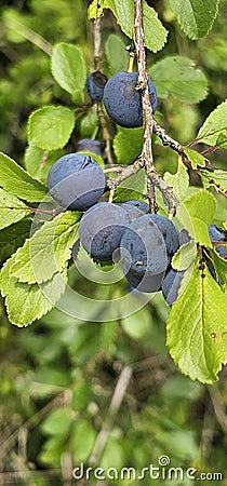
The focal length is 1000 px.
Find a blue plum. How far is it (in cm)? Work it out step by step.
Location: (144, 254)
Opposite edges: (141, 216), (148, 292)
Apparent span = √((148 - 141)² + (292 - 216)²) = 76 px
Real span ≈ 2.4 cm
Depth = focal length · real span / apparent span = 1000 · 2.4 / 76 = 31.6 cm
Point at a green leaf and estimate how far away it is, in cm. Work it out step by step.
Location: (45, 250)
Opposite edges: (19, 281), (78, 213)
Apparent span = √((78 - 19)² + (281 - 213)²) = 90 px
Real span ≈ 3.0 cm
Depth = focal length · real span / apparent span = 1000 · 3.0 / 90 = 33.3 cm
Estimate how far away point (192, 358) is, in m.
0.330
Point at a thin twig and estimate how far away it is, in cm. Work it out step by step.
Location: (110, 415)
Opposite edges: (92, 464), (129, 366)
Apparent span = √((129 - 92)² + (464 - 366)²) = 105 px
Real span ≈ 7.1 cm
Depth = focal length · real span / apparent span = 1000 · 7.1 / 105 = 67.6 cm
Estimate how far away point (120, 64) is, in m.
0.463
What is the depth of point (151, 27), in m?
0.381
